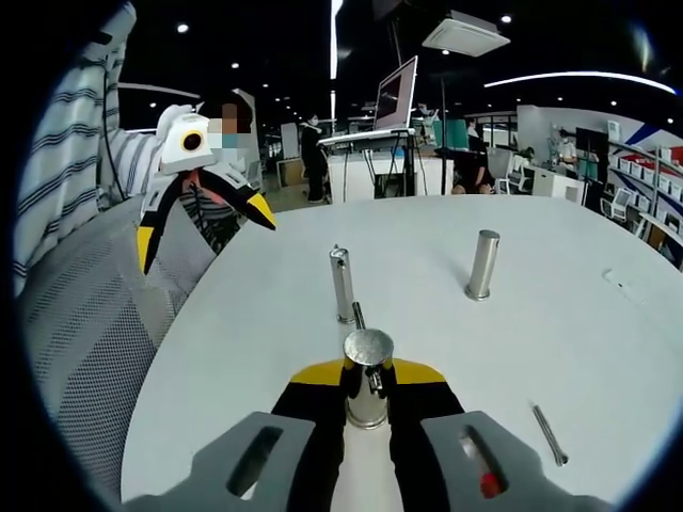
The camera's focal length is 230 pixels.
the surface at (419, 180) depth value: 74.7 inches.
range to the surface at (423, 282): 8.9 inches.
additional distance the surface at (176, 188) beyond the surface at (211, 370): 2.4 inches.
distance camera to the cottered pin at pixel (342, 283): 6.4 inches.
